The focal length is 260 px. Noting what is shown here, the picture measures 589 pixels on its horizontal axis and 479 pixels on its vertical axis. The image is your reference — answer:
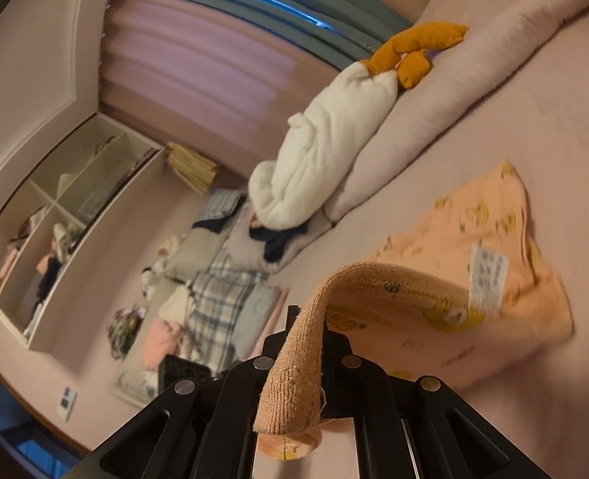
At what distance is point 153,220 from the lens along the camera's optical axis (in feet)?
5.094

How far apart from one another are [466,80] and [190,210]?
67.64 inches

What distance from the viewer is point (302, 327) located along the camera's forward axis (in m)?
0.083

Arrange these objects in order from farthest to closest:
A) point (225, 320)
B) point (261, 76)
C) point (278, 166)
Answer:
point (261, 76), point (225, 320), point (278, 166)

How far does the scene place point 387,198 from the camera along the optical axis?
0.495m

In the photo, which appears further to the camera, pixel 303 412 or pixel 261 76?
pixel 261 76

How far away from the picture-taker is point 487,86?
258 millimetres

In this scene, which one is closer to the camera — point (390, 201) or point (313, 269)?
point (390, 201)

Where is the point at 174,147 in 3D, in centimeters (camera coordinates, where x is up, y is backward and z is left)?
(60.7, -145.9, 79.1)

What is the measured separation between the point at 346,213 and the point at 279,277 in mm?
378

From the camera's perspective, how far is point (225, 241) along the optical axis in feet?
4.439

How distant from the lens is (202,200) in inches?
68.26

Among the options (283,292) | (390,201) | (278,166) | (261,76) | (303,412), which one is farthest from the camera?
(261,76)

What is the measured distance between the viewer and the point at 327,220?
26.39 inches

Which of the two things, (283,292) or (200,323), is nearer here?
(283,292)

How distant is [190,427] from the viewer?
5.1 centimetres

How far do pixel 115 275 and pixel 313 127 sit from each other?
148.5cm

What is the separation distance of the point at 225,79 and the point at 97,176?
107.3 cm

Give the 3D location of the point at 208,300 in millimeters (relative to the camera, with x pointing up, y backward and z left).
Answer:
(-250, -982, 357)

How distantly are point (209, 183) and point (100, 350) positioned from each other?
1.296m

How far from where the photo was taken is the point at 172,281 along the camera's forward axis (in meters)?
1.329

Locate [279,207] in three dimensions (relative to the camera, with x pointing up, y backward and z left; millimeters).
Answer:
(81, -635, 37)

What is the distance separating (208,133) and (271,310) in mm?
1232
